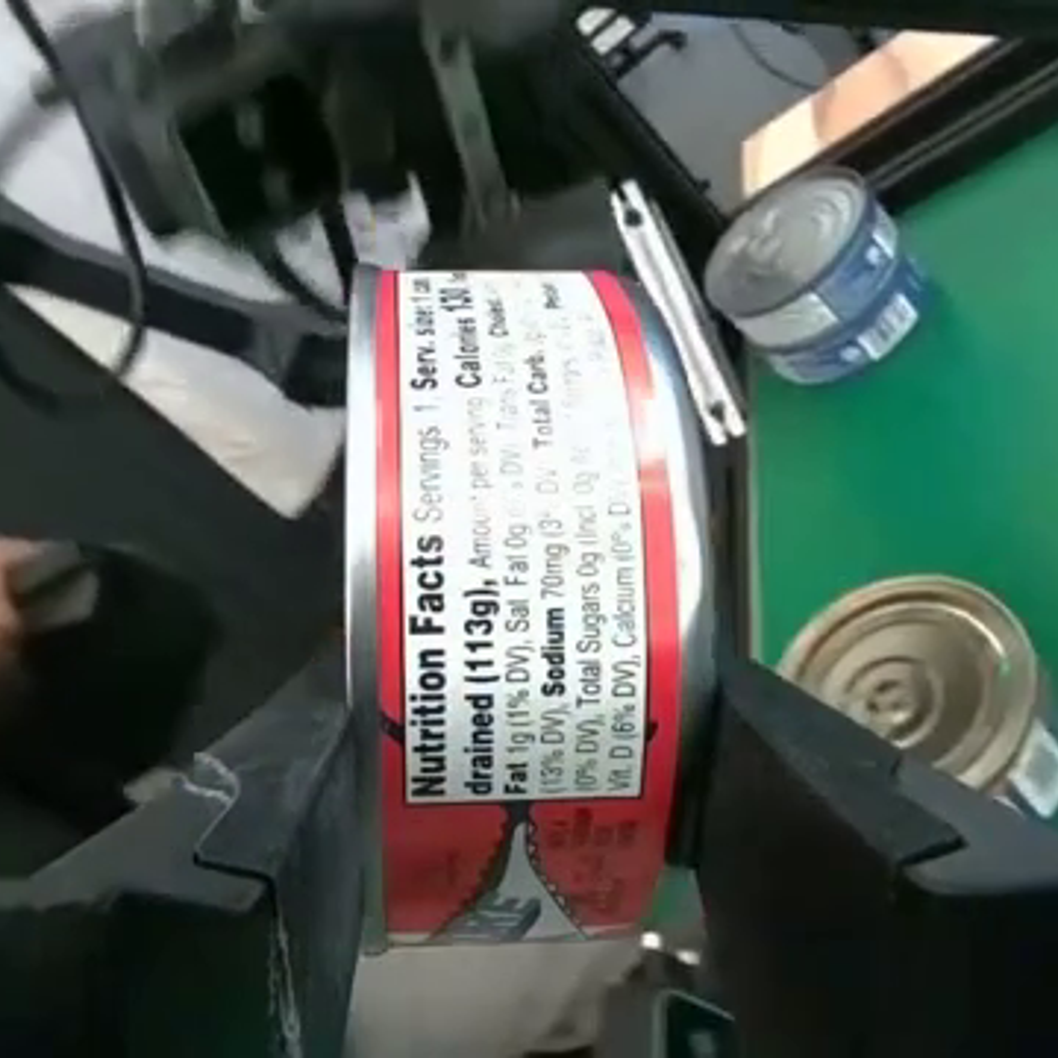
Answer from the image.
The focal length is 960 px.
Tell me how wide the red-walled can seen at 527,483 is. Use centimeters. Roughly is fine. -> 3 centimeters wide.
